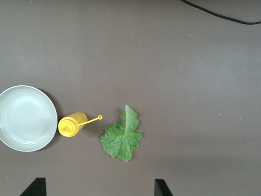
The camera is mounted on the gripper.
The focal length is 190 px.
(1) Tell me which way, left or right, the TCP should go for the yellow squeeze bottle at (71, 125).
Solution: left
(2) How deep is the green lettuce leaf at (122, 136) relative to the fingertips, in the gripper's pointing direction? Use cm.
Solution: about 37.4 cm
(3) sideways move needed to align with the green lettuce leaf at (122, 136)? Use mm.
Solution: right by 40 mm
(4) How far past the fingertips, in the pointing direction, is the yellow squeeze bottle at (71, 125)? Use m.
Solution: about 0.253 m
